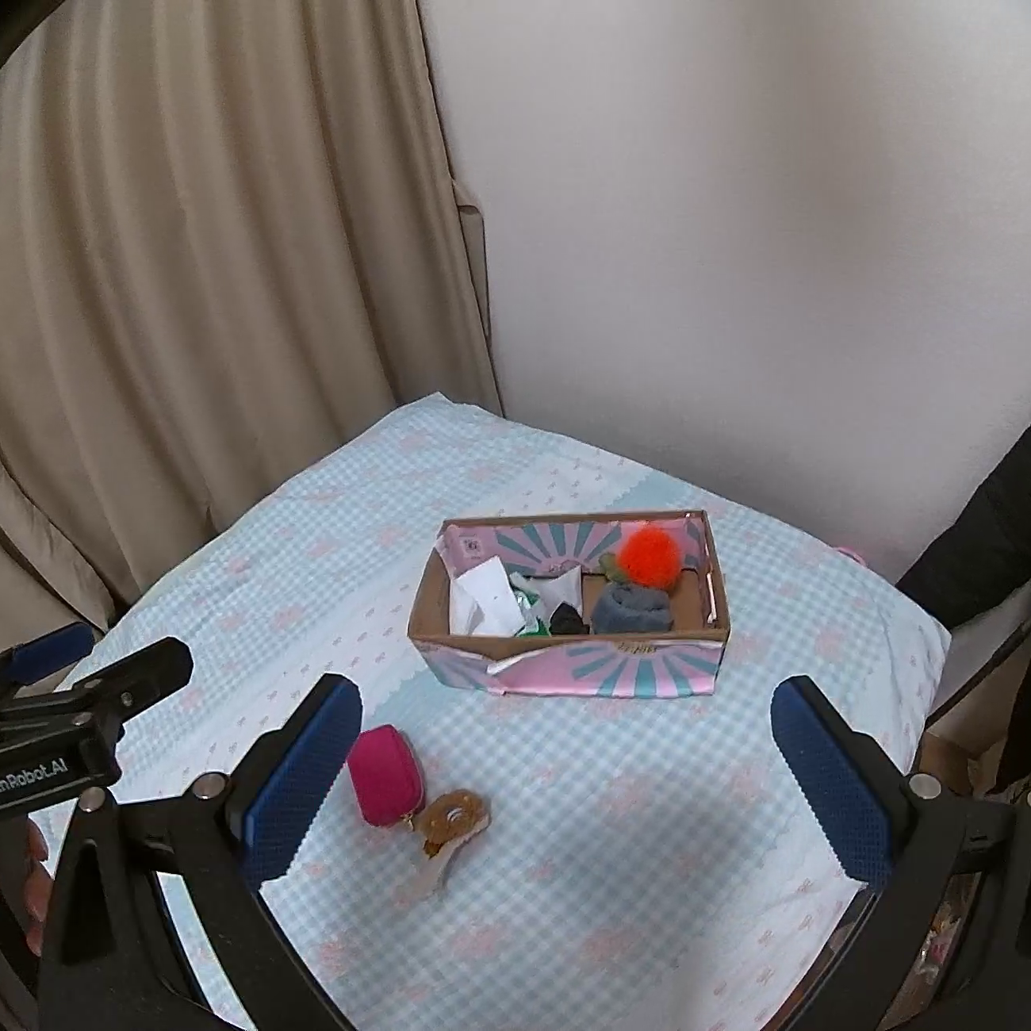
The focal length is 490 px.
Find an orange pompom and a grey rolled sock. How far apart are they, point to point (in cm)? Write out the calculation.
Orange pompom: pixel (647, 557), depth: about 52.7 cm
Grey rolled sock: pixel (631, 609), depth: about 49.8 cm
Offset in the image plane: about 5.6 cm
Depth offset = 52.7 - 49.8 = 2.9 cm
Total distance = sqrt(offset in the image plane^2 + depth offset^2) = sqrt(5.6^2 + 2.9^2) = 6.3 cm
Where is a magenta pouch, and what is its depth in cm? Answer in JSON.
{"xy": [384, 776], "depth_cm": 43.2}
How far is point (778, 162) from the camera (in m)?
0.443
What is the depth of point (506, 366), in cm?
110.2
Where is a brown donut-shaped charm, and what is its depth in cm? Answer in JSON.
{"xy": [453, 819], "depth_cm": 39.2}
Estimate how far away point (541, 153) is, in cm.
65.3
